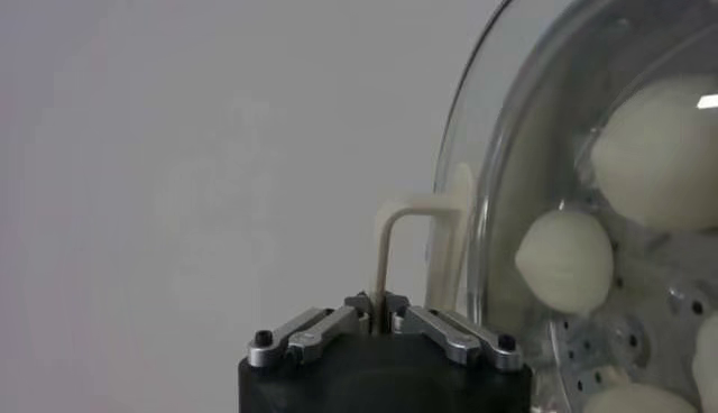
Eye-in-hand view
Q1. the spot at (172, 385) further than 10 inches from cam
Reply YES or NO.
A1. YES

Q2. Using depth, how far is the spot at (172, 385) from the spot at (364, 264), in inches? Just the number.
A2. 12.7

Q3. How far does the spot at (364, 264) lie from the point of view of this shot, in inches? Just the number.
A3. 19.3

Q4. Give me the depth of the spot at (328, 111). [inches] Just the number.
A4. 17.4

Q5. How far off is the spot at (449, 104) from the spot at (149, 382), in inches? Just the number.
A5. 21.7

